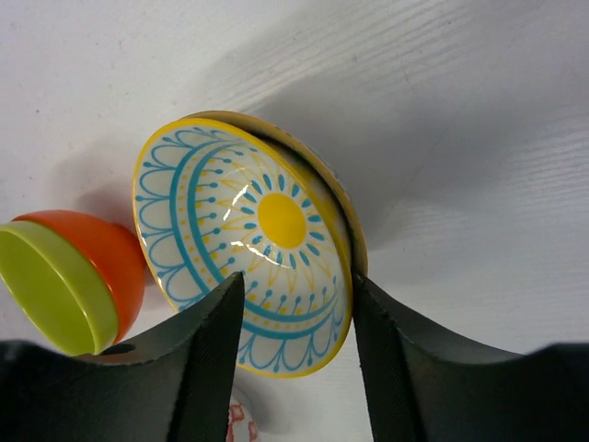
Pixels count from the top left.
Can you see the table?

yes

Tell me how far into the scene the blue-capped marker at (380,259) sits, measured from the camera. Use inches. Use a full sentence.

This photo doesn't show any blue-capped marker.

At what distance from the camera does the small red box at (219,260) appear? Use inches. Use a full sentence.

I can't find the small red box in this picture.

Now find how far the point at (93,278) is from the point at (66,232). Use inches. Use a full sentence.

The Euclidean distance from the point at (66,232) to the point at (93,278) measures 1.4 inches.

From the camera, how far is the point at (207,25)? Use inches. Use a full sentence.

The point at (207,25) is at a depth of 7.1 inches.

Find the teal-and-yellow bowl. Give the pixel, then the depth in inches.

(267,222), 7.6 inches

